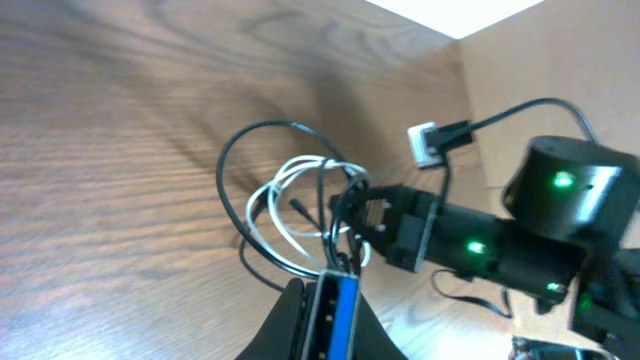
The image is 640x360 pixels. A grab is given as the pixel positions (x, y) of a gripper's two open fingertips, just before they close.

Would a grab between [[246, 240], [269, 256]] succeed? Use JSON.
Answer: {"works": false, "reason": "too_narrow"}

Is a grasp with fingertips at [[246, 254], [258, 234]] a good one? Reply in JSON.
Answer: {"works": true}

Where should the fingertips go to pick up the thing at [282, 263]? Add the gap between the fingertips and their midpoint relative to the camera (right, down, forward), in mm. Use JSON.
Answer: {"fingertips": [[250, 263], [266, 236]], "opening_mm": 34, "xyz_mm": [-67, 73, 342]}

